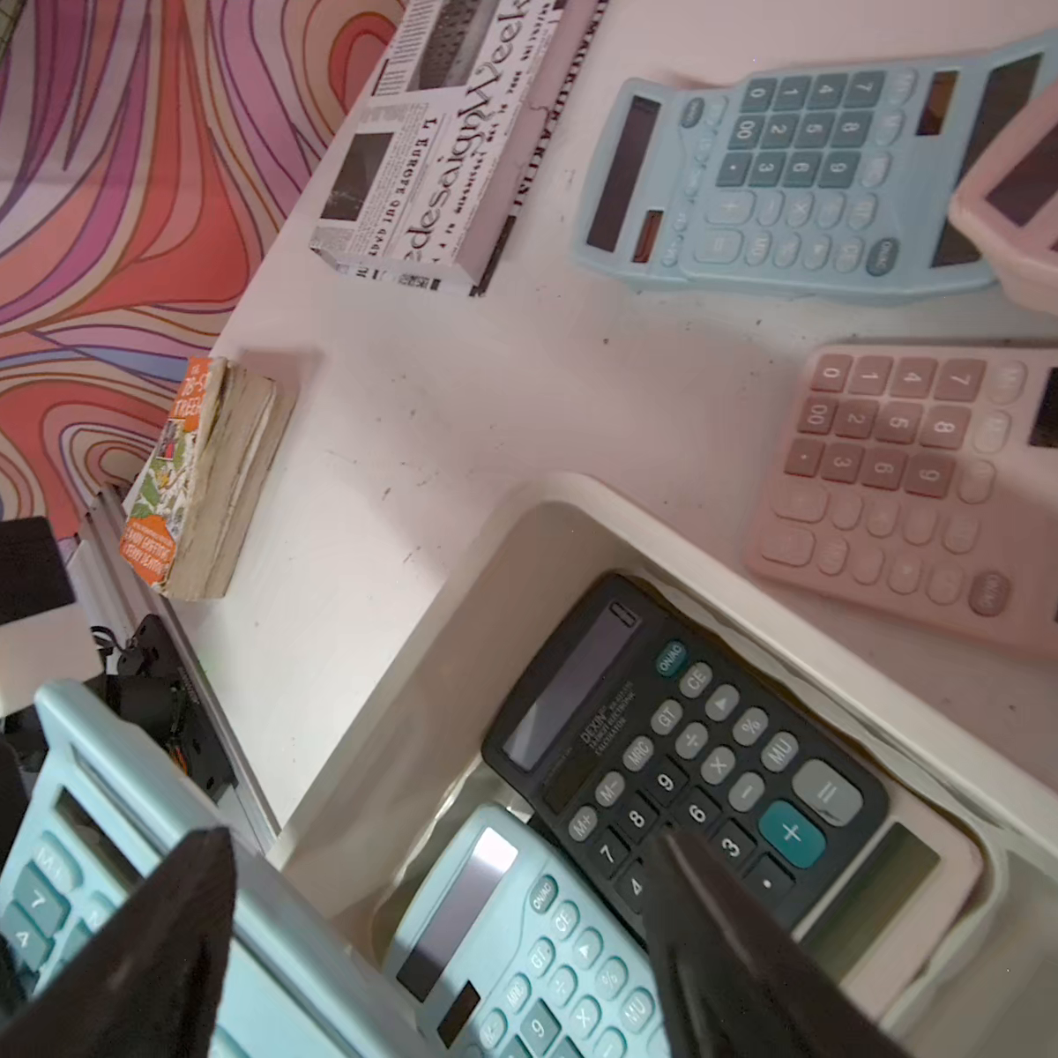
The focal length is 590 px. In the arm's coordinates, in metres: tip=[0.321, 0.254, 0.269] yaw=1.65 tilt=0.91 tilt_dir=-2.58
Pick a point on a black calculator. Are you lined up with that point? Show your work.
Black calculator: pixel (641, 733)
Spot straight below the gripper: (690, 785)
Error right in the picture ≈ -0.020 m
Error up in the picture ≈ 0.021 m
Picture right, in the arm's axes = (cos(yaw), sin(yaw)) = (cos(1.65), sin(1.65)) = (-0.079, 0.997)
Picture up, in the arm's axes = (-sin(yaw), cos(yaw)) = (-0.997, -0.079)
Move = error right × picture right + error up × picture up = -0.020 × (-0.079, 0.997) + 0.021 × (-0.997, -0.079) = (-0.019, -0.022) m
Target = tip + move = (0.321, 0.254) + (-0.019, -0.022) = (0.302, 0.232) m
Length of the move = √((-0.019)² + (-0.022)²) = 0.029 m
Lined up (within 0.02 m)? 0.029 ≥ 0.02, so no
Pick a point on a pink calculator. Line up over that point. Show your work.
Pink calculator: pixel (994, 490)
Spot straight below the gripper: (690, 785)
Error right in the picture ≈ 0.130 m
Error up in the picture ≈ 0.112 m
Picture right, in the arm's axes = (cos(yaw), sin(yaw)) = (cos(1.65), sin(1.65)) = (-0.079, 0.997)
Picture up, in the arm's axes = (-sin(yaw), cos(yaw)) = (-0.997, -0.079)
Move = error right × picture right + error up × picture up = 0.130 × (-0.079, 0.997) + 0.112 × (-0.997, -0.079) = (-0.122, 0.121) m
Target = tip + move = (0.321, 0.254) + (-0.122, 0.121) = (0.199, 0.375) m
Length of the move = √((-0.122)² + 0.121²) = 0.172 m
Lined up before moving (within 0.02 m)? 0.172 ≥ 0.02, so no
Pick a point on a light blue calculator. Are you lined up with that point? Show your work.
Light blue calculator: pixel (776, 185)
Spot straight below the gripper: (690, 785)
Error right in the picture ≈ 0.074 m
Error up in the picture ≈ 0.284 m
Picture right, in the arm's axes = (cos(yaw), sin(yaw)) = (cos(1.65), sin(1.65)) = (-0.079, 0.997)
Picture up, in the arm's axes = (-sin(yaw), cos(yaw)) = (-0.997, -0.079)
Move = error right × picture right + error up × picture up = 0.074 × (-0.079, 0.997) + 0.284 × (-0.997, -0.079) = (-0.289, 0.051) m
Target = tip + move = (0.321, 0.254) + (-0.289, 0.051) = (0.032, 0.305) m
Length of the move = √((-0.289)² + 0.051²) = 0.293 m
Lined up (within 0.02 m)? 0.293 ≥ 0.02, so no
